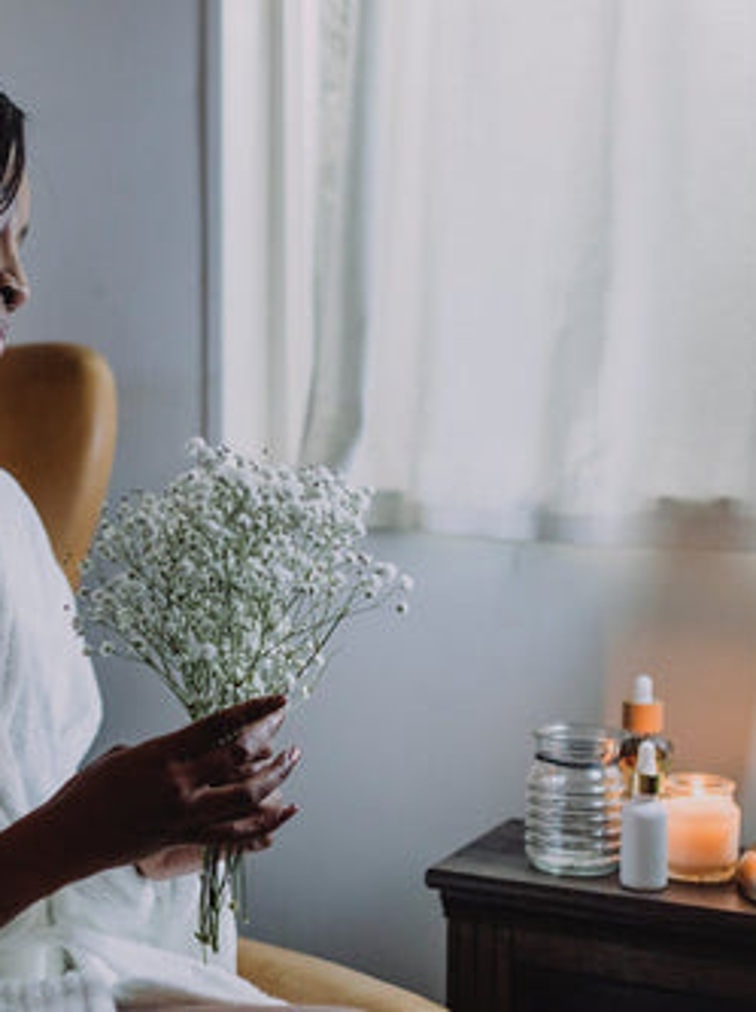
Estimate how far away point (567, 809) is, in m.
1.394
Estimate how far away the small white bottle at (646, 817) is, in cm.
133.0
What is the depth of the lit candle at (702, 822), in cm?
136.6
